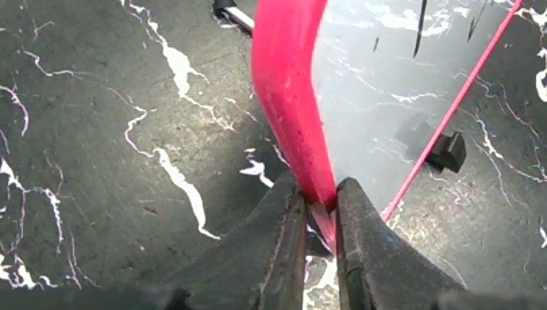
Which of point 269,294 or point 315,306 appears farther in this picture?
point 315,306

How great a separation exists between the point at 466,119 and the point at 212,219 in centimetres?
16.3

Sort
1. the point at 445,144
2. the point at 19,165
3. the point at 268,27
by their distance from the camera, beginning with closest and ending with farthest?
the point at 268,27 < the point at 19,165 < the point at 445,144

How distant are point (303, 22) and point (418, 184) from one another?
0.963 ft

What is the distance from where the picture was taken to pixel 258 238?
0.332ft

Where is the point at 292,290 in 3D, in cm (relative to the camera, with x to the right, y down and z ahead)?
(0.4, 2.5, 10.9)

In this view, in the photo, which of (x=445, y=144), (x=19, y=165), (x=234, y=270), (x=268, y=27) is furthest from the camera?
(x=445, y=144)

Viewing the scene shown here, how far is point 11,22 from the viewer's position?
31.5cm

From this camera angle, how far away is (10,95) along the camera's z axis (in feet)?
1.022

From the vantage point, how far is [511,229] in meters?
0.347

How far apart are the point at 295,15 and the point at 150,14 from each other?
28.2cm

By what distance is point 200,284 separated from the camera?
8.2 centimetres

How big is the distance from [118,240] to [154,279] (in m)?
0.028

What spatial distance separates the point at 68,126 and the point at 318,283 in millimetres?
158

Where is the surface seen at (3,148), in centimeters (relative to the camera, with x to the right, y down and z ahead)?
(-13.6, -0.4, 30.9)

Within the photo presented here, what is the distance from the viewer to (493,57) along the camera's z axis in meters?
0.356

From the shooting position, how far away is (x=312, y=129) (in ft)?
0.286

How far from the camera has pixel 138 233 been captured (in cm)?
31.5

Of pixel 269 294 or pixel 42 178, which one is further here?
pixel 42 178

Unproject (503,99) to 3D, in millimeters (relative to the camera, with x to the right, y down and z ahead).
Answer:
(145, -35, 355)

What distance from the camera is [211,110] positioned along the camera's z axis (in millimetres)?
327

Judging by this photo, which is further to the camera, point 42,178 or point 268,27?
point 42,178

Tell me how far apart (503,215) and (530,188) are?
26 mm
